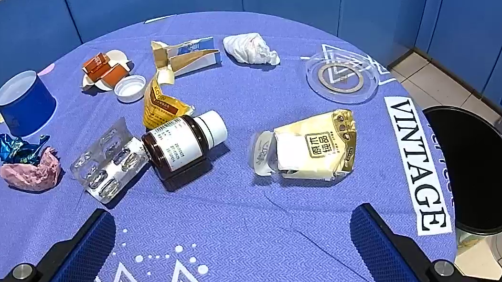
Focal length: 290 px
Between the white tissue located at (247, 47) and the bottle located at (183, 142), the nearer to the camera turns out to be the bottle.
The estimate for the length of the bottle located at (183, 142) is 70 millimetres.
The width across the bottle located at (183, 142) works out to 42 millimetres.
